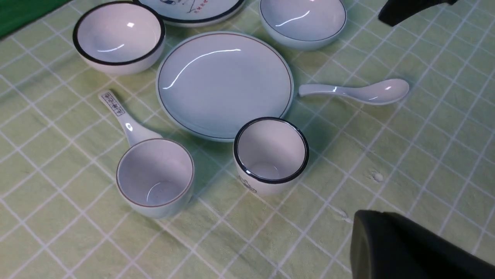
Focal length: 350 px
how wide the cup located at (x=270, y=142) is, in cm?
Somewhere near 7.6 cm.
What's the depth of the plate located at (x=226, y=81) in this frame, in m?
Depth: 0.480 m.
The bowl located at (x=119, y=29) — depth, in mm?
Close to 477 mm.
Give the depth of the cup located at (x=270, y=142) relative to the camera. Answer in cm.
About 39.1 cm.
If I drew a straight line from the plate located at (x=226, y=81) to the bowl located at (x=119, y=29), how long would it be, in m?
~0.160 m
